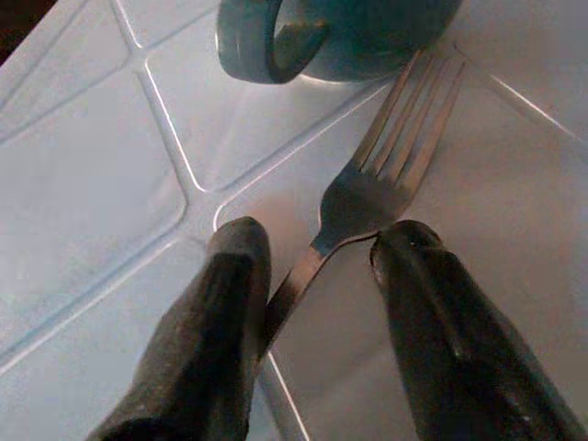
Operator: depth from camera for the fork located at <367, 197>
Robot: 11.5 cm
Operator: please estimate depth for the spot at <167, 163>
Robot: 14.1 cm
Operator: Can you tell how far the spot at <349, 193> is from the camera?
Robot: 11.6 cm
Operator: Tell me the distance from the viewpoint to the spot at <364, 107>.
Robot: 13.1 cm
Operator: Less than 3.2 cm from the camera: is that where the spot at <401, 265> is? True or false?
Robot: false
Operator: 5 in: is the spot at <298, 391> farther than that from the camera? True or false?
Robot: false
